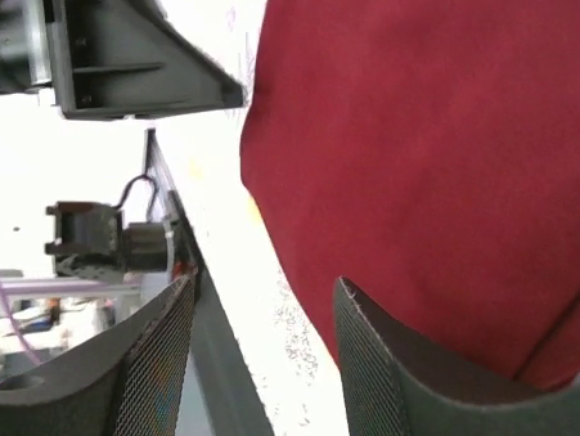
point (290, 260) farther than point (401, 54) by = 8 centimeters
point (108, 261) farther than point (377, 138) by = 36 centimeters
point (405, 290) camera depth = 17 centimeters
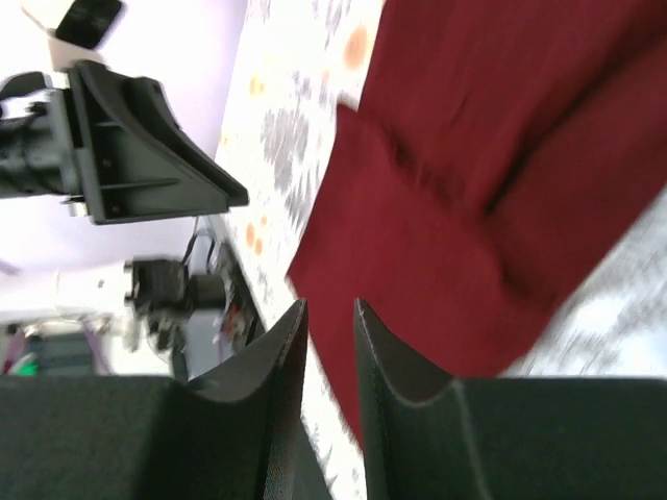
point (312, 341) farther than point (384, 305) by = 10 centimeters
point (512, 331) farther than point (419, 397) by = 15 centimeters
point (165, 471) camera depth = 4 centimeters
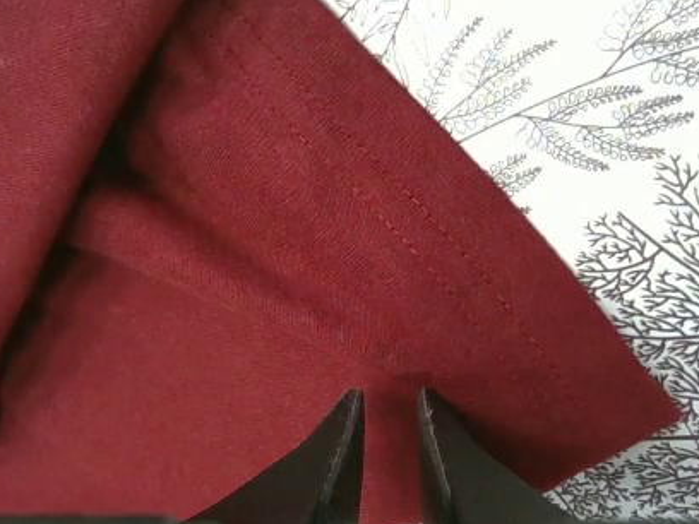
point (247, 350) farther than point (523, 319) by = 4 centimeters
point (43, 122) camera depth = 16 centimeters
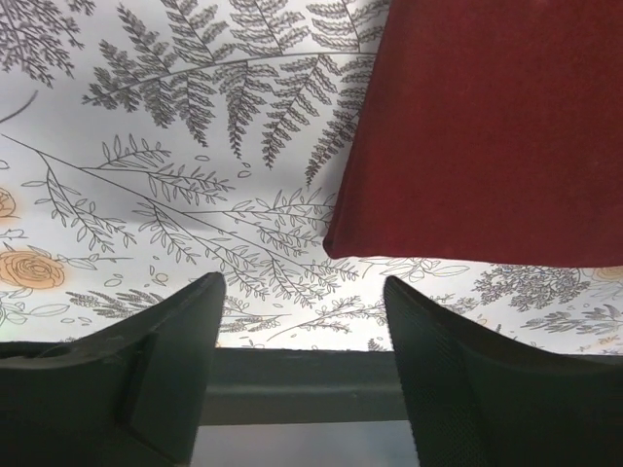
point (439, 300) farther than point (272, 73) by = 10 centimeters
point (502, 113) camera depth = 13 centimeters
